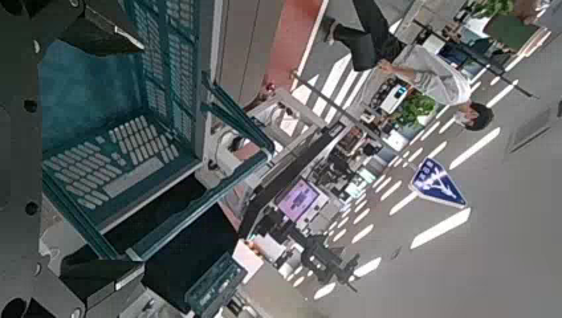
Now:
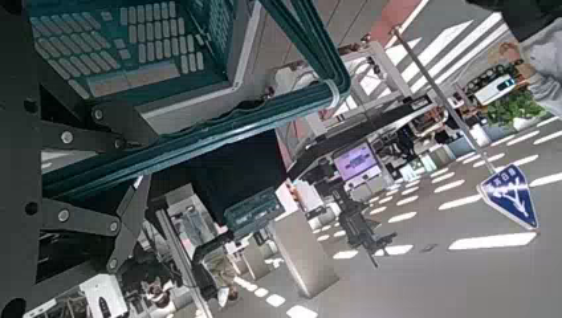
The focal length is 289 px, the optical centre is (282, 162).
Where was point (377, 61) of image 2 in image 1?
[287, 104]
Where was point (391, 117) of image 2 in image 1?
[316, 149]
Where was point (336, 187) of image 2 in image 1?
[288, 230]
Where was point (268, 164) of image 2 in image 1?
[218, 229]
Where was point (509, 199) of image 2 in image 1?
[437, 188]
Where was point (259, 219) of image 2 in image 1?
[223, 291]
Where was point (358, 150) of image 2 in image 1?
[297, 188]
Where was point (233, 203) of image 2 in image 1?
[192, 284]
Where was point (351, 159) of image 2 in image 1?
[294, 199]
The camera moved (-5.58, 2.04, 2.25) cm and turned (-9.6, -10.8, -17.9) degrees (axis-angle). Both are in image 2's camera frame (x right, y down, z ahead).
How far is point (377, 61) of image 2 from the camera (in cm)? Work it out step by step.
Match in image 1: (287, 104)
Lens distortion: small
Without the rotation = (287, 104) rotated by (9.6, 10.8, 17.9) degrees = (370, 63)
Parallax in x = 370 - 377 = -7 px, too small to triangulate
Estimated depth ~ 241.6 cm
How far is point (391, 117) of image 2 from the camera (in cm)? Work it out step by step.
Match in image 1: (316, 149)
Lens distortion: small
Without the rotation = (316, 149) rotated by (9.6, 10.8, 17.9) degrees = (384, 119)
Parallax in x = 384 - 391 = -7 px, too small to triangulate
Estimated depth ~ 215.2 cm
